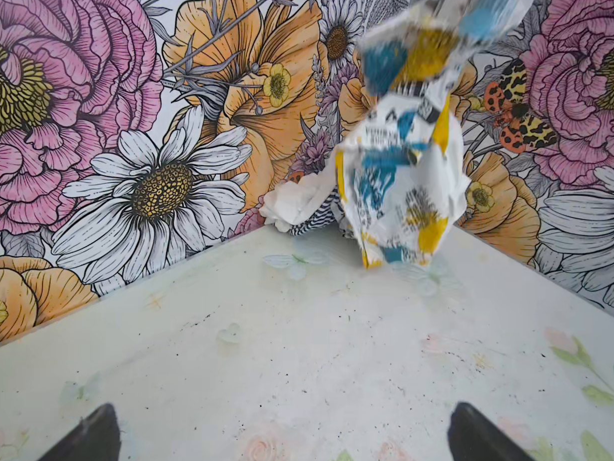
Where in the image can you see a black-and-white striped cloth? Answer: [310, 226]
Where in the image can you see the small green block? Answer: No small green block in view, so I can't say.
